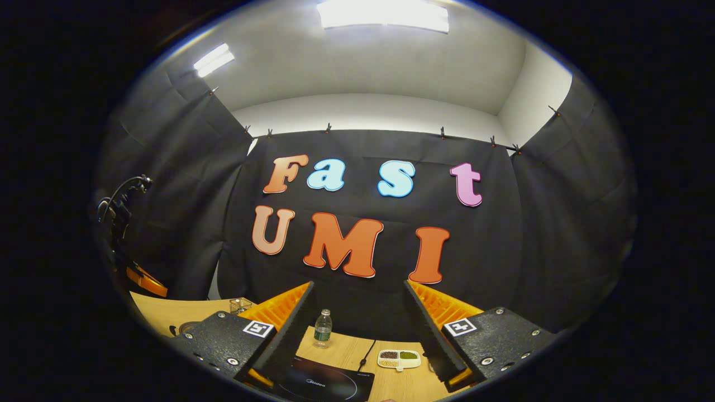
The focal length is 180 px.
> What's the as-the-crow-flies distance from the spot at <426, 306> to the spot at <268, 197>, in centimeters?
About 104.2 centimeters
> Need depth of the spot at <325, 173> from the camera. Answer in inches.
About 36.1 inches
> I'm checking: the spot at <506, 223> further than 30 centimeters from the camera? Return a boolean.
True
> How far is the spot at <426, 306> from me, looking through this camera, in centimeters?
About 9.7 centimeters
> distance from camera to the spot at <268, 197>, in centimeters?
About 96.6 centimeters
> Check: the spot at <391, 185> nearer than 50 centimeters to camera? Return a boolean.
False
